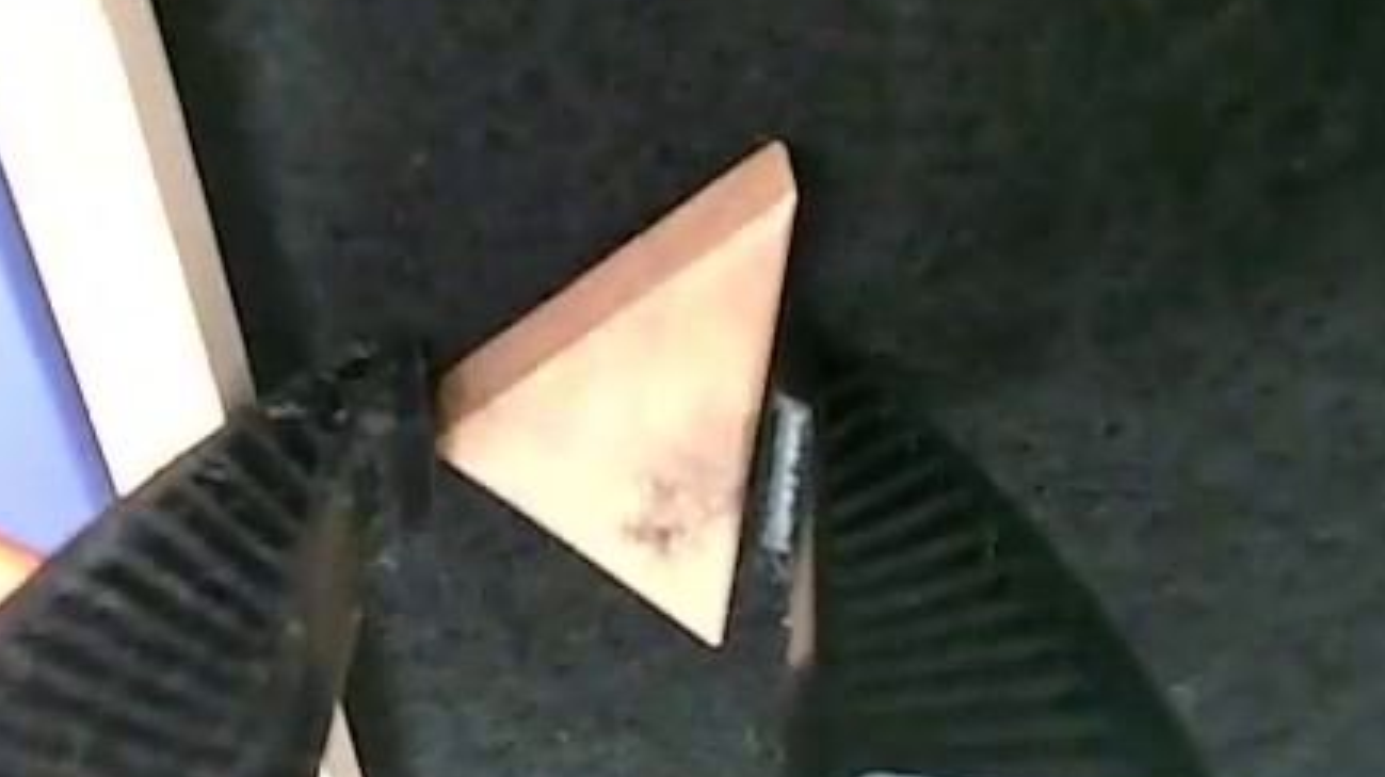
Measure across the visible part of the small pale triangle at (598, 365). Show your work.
Real size ≈ 2.2 cm
Endpoints: (483, 344), (766, 397)
Size in the image = √((766 − 483)² + (397 − 344)²) = 288 px
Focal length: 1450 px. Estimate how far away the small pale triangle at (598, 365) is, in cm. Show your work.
Distance = focal length × real size ÷ size in the image = 1450 × 2.2 ÷ 288 = 11.1 cm
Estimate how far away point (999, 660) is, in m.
0.090
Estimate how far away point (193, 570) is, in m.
0.097
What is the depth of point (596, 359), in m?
0.108
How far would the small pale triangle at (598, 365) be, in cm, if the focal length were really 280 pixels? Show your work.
Distance = focal length × real size ÷ size in the image = 280 × 2.2 ÷ 288 = 2.1 cm
